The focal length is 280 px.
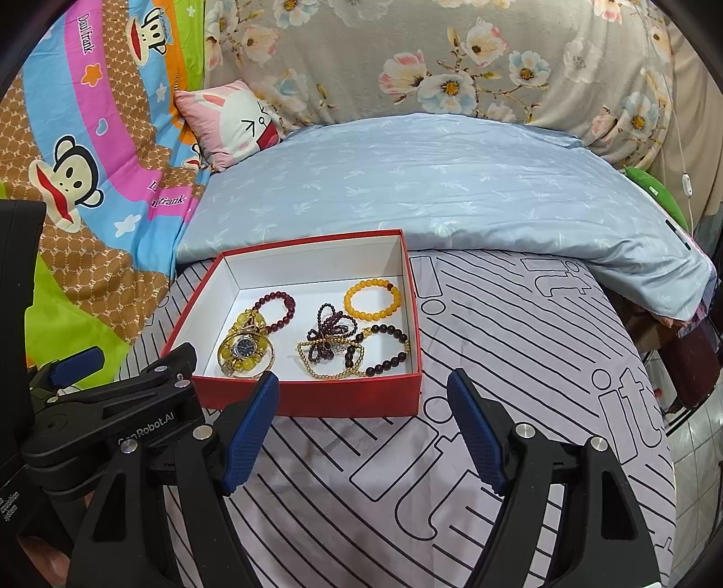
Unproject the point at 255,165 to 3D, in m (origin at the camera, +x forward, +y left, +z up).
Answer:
(0.706, 0.315, 0.407)

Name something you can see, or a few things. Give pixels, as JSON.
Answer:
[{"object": "floral quilt", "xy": [452, 58]}]

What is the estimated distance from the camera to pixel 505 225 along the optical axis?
34.1cm

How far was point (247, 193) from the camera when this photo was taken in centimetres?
53.8

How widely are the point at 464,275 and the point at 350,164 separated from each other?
41.0 cm

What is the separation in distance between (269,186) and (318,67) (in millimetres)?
646

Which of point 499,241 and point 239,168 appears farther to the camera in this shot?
point 239,168

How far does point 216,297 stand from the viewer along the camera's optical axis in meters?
0.31

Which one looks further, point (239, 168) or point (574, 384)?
point (239, 168)

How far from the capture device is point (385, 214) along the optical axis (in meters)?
0.39

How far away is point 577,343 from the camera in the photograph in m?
0.23

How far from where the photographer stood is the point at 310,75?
77.1 centimetres

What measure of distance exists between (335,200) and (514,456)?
0.45 metres

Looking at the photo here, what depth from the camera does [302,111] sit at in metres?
0.90

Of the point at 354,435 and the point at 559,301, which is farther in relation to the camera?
the point at 559,301

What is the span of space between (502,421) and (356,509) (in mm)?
155

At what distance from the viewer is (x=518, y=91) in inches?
27.32

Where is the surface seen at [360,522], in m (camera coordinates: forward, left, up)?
(0.159, 0.002, -0.159)
